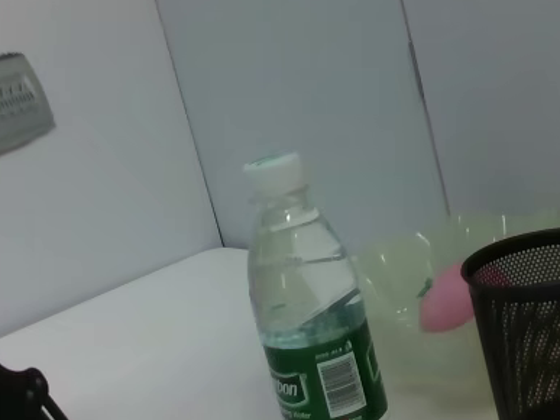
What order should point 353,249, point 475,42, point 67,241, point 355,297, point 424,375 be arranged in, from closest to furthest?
point 355,297, point 424,375, point 475,42, point 353,249, point 67,241

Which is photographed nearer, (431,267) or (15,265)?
(431,267)

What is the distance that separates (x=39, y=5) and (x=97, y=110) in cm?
13.0

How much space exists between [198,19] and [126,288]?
1.027ft

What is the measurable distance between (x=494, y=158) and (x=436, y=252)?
0.09 meters

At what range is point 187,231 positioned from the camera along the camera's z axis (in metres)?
1.06

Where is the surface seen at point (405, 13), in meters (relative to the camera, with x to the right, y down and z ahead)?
(0.102, -0.160, 0.712)

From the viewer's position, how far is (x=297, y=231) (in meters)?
0.46

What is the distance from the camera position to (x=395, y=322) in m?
0.65

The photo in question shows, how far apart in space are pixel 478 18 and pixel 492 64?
36 mm

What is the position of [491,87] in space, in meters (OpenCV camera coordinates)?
(0.160, -0.093, 0.668)

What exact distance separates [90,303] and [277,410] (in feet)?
1.42

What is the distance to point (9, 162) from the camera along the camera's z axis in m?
0.94

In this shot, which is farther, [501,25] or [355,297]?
[501,25]

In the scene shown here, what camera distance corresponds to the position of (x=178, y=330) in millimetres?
805

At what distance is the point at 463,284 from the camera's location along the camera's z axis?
57.3cm

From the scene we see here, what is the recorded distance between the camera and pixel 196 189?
41.74 inches

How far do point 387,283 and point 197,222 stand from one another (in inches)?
16.82

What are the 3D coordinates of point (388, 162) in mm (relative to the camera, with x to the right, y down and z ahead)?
(97, -42, 787)

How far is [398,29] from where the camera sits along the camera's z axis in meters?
0.72

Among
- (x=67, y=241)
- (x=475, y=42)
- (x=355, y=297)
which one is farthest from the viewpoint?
(x=67, y=241)

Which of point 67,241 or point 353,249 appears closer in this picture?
point 353,249

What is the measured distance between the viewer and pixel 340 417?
1.533ft
